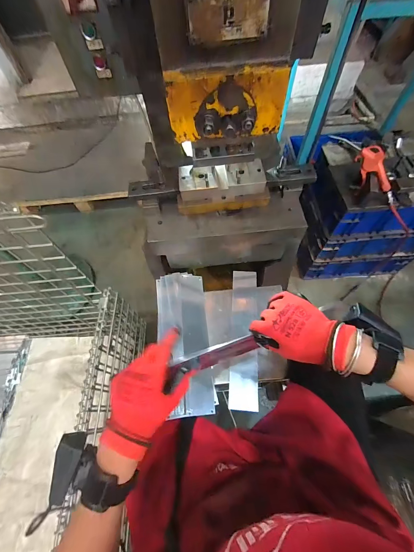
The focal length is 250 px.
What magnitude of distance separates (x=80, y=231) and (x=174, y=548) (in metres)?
1.384

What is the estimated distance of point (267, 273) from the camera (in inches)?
31.92

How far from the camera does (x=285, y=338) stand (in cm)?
32.9

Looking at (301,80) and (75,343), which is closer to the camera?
(75,343)

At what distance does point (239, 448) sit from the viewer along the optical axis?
490 millimetres

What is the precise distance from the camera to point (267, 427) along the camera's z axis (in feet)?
1.516

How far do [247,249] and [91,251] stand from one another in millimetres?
1070

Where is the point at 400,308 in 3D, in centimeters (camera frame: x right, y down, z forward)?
(85.7, 14.3, 110.8)

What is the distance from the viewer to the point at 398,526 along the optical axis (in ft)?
1.067

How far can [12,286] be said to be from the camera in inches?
26.51

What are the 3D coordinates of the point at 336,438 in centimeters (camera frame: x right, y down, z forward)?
(20.1, 25.3, 39.0)

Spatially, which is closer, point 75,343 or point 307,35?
point 307,35

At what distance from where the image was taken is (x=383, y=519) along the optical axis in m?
0.334

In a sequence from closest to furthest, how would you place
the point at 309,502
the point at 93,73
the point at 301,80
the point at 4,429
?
the point at 309,502
the point at 93,73
the point at 4,429
the point at 301,80

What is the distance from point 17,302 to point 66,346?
0.334 meters

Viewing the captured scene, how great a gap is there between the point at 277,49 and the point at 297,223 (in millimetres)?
301

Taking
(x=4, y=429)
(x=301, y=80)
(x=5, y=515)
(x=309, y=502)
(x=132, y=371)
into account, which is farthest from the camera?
(x=301, y=80)

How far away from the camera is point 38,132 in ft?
5.195

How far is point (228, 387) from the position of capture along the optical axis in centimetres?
54.5

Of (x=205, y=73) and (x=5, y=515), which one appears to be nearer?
(x=205, y=73)

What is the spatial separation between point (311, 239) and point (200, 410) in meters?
0.842

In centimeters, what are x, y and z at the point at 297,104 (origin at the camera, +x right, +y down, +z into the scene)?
(57.7, -109.3, 159.5)

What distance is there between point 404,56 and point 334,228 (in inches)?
79.02
